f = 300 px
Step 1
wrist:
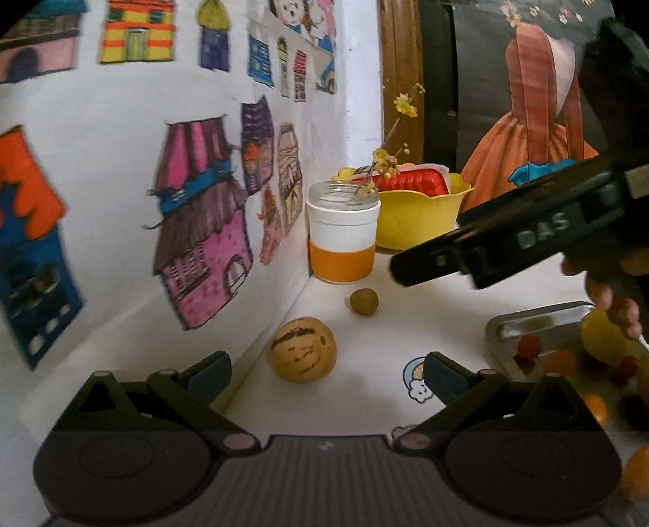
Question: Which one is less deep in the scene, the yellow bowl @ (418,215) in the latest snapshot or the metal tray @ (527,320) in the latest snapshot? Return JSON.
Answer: {"value": "metal tray"}

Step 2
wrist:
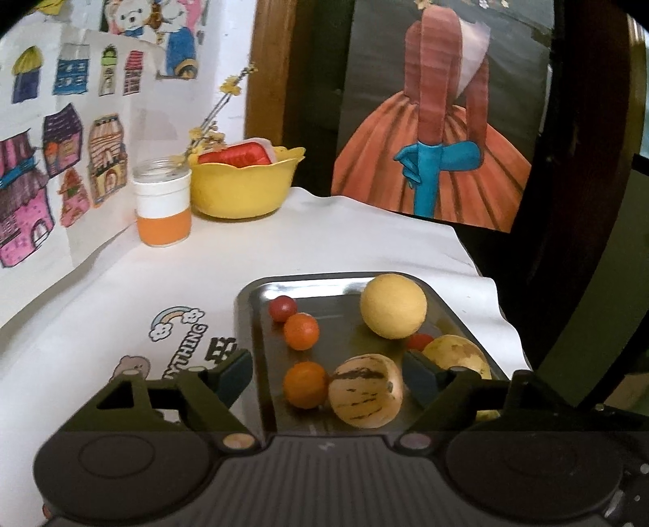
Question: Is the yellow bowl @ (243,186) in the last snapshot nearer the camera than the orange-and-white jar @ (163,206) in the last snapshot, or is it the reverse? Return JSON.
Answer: {"value": "orange-and-white jar"}

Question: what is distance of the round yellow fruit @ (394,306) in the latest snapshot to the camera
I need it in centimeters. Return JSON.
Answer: {"value_cm": 24.1}

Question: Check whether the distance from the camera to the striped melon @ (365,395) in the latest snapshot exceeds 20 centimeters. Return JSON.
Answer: {"value": false}

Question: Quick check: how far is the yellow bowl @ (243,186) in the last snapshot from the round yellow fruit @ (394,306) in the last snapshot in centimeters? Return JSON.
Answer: {"value_cm": 27.2}

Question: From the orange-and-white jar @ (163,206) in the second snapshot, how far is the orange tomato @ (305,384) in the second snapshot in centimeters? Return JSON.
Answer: {"value_cm": 28.9}

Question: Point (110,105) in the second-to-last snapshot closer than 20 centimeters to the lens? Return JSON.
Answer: {"value": true}

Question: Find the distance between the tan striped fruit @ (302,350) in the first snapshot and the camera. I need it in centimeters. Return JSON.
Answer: {"value_cm": 20.2}

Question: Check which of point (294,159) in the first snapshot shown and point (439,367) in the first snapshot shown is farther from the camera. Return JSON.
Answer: {"value": "point (294,159) in the first snapshot shown"}

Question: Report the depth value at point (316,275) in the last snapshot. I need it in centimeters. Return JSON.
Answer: {"value_cm": 31.9}

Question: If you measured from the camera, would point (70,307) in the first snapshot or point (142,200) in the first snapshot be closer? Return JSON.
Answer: {"value": "point (70,307) in the first snapshot"}

